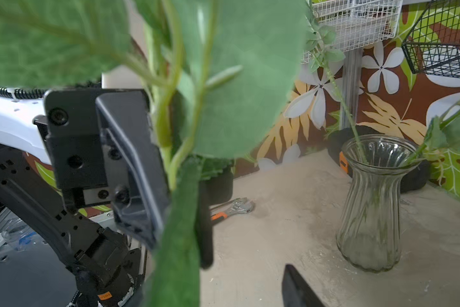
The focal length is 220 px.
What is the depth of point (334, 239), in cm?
45.8
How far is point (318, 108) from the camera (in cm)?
74.3
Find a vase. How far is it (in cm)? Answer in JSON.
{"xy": [368, 234], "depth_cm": 35.5}
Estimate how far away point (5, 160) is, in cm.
32.6
